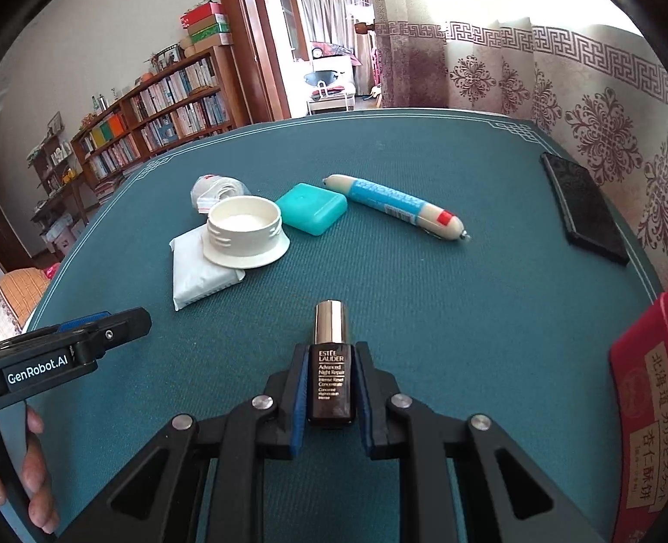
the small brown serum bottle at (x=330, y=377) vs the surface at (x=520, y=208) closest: the small brown serum bottle at (x=330, y=377)
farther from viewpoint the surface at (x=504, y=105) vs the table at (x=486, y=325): the surface at (x=504, y=105)
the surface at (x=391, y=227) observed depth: 0.187 m
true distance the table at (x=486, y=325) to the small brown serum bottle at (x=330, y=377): 0.089 m
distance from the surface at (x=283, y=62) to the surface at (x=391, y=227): 2.940 m
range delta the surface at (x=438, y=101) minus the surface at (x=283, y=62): -1.446 m
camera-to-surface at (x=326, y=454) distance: 0.097 m
